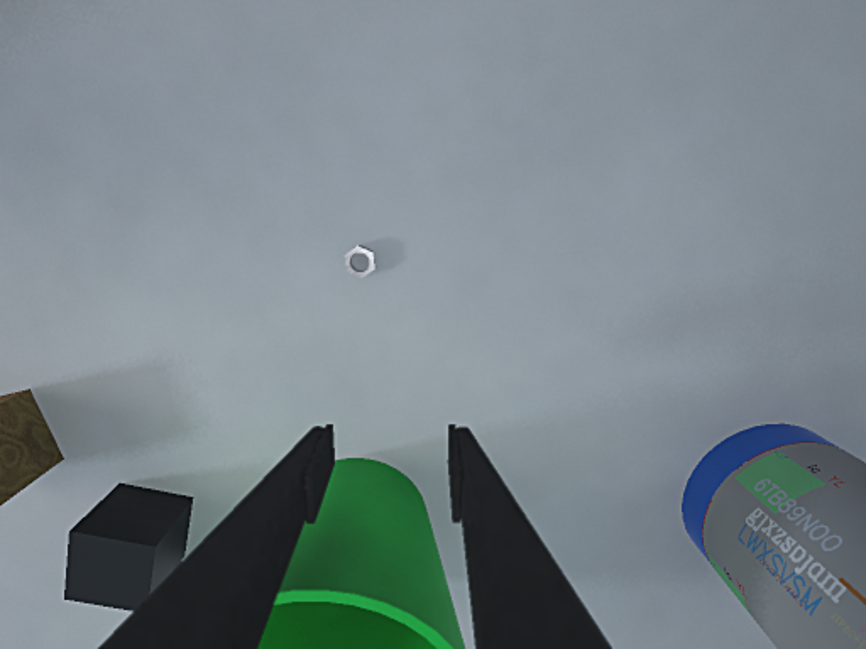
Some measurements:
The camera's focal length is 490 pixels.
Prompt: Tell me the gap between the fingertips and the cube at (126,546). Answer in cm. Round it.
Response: 10 cm

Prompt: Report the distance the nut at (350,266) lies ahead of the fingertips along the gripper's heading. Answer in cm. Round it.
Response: 4 cm

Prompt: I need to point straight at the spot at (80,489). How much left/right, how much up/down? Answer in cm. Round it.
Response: left: 13 cm; down: 4 cm

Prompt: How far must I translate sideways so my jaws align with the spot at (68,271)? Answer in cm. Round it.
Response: left: 11 cm

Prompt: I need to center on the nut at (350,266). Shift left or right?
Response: left

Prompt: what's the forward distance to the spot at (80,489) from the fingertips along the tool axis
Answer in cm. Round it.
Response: 4 cm

